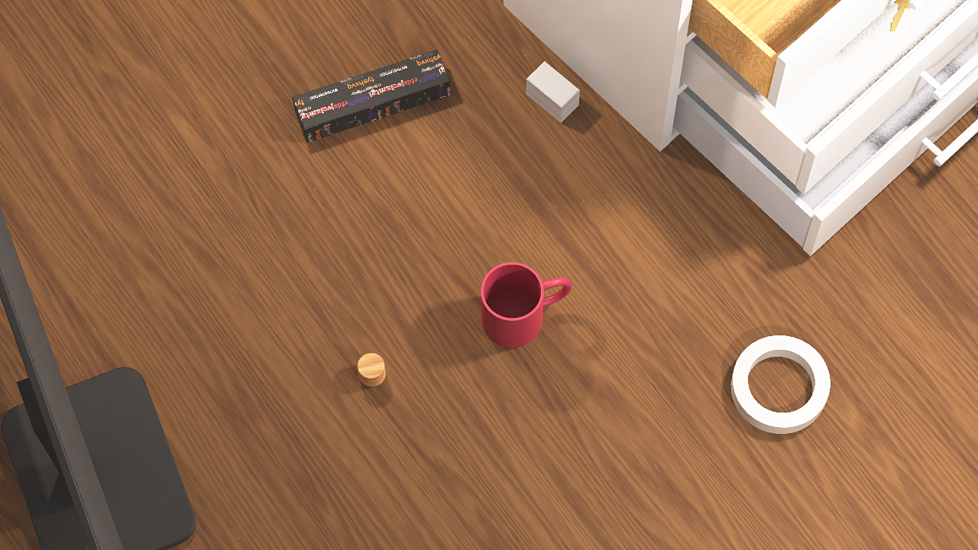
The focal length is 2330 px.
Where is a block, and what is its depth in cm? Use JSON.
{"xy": [552, 92], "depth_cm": 273.8}
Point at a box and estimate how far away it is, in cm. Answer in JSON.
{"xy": [371, 95], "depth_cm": 274.3}
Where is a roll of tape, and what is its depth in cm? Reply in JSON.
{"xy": [795, 354], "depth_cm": 264.1}
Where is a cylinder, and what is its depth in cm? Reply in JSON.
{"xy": [371, 370], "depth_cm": 262.7}
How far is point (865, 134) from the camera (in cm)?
258.6
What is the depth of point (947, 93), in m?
2.646
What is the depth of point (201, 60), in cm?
280.5
